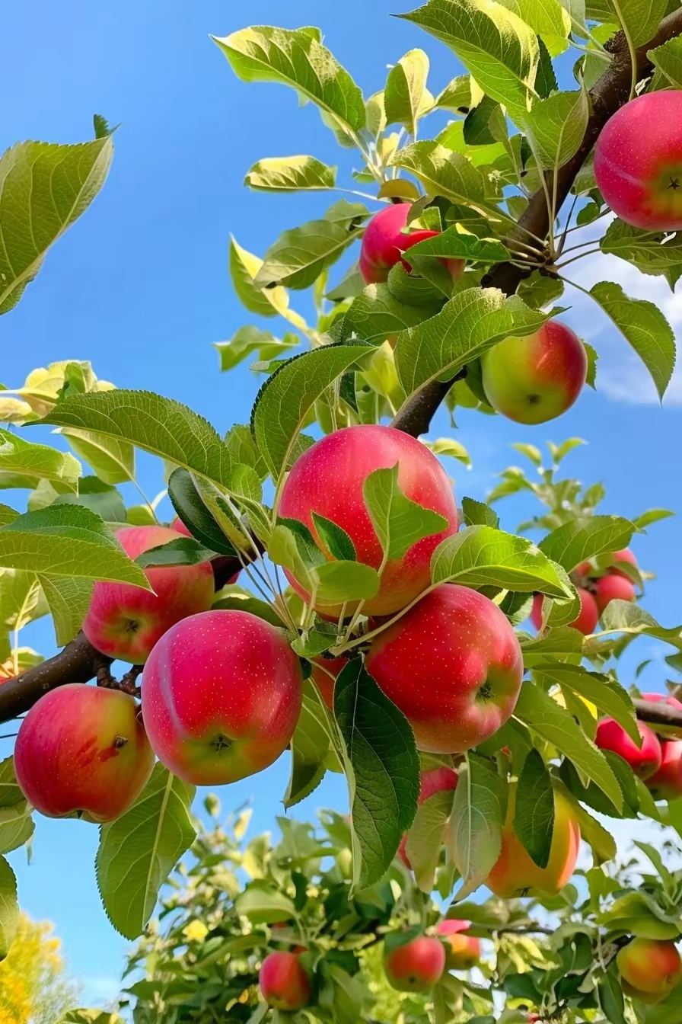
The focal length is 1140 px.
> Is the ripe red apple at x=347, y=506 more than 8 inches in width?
No.
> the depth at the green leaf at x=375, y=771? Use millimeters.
It's 480 millimeters away.
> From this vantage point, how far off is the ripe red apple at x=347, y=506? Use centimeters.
It's 49.1 centimeters away.
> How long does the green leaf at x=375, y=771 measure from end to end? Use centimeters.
Roughly 9.0 centimeters at its longest.
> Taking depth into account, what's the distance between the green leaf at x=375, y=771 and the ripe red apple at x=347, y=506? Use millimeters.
About 113 millimeters, straight-line.
